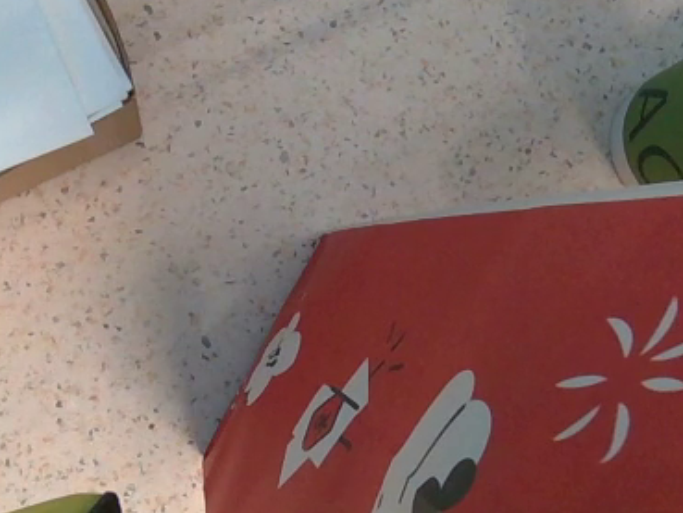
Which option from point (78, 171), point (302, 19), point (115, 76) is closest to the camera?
point (115, 76)

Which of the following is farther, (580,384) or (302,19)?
(302,19)

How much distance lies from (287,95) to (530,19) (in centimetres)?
12.0

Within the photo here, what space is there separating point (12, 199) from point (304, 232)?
12.1 cm

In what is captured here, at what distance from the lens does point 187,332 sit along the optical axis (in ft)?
0.978

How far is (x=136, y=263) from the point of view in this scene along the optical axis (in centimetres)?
29.4

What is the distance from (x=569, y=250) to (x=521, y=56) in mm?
251

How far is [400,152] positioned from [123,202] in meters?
0.122

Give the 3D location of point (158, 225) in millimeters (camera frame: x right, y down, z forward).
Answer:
(-77, -13, 297)

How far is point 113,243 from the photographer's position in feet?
0.959

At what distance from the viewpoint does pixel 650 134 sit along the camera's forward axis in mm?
313

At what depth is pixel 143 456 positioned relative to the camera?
292mm

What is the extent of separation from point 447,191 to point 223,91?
0.354 feet

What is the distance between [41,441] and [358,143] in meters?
0.182

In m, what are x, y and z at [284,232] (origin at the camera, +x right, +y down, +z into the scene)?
(-0.025, -0.010, 0.309)

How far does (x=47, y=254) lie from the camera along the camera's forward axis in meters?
0.286

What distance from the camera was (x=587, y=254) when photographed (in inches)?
4.10

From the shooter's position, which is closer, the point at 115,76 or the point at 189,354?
the point at 115,76

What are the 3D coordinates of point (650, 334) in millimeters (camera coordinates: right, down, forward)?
(35, 9, 85)

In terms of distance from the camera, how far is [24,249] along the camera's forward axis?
11.18 inches

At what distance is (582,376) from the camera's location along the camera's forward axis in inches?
3.59

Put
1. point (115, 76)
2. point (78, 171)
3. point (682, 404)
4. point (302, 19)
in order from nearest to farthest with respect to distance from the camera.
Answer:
point (682, 404) < point (115, 76) < point (78, 171) < point (302, 19)
